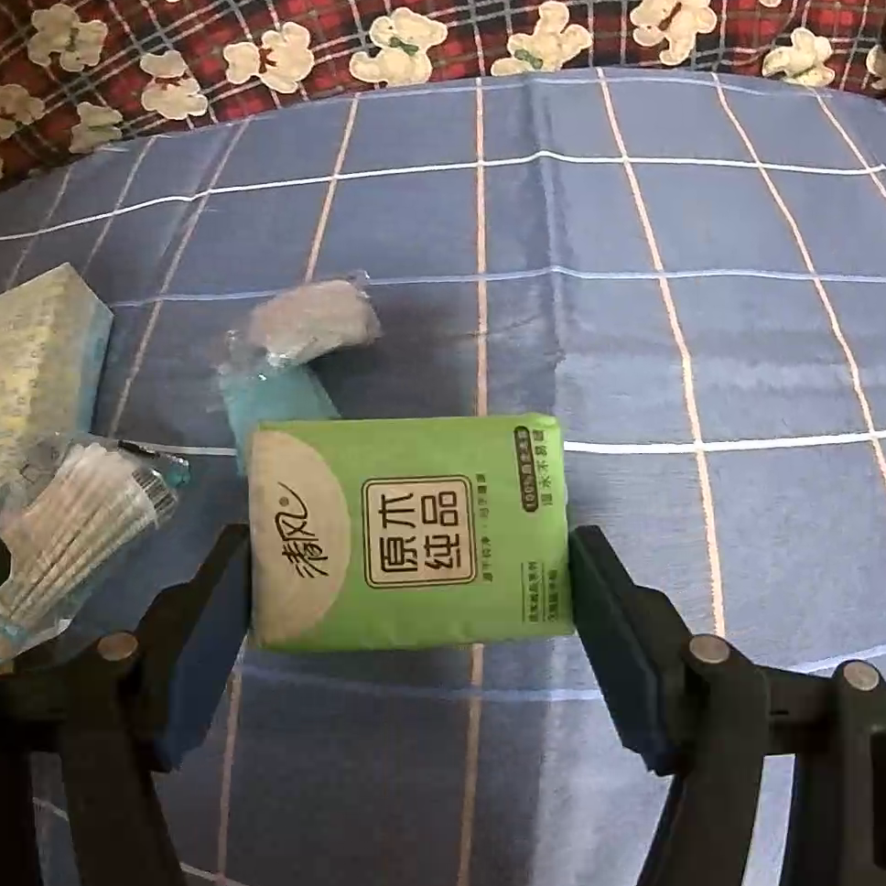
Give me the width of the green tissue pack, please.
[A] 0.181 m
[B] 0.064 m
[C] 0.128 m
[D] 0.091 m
[B] 0.064 m
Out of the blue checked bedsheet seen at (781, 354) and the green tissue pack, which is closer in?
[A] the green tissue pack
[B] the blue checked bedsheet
[A] the green tissue pack
